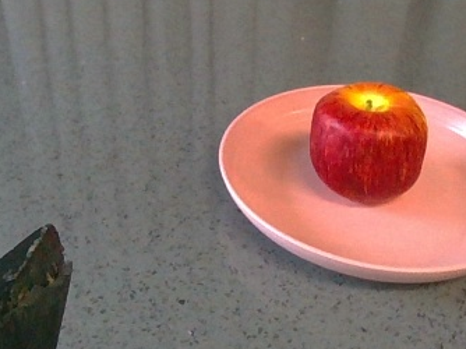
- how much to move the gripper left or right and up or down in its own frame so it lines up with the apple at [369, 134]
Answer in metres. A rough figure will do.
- right: 0.06 metres; down: 0.09 metres
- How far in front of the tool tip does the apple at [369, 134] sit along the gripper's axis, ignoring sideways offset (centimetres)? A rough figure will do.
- roughly 18 centimetres
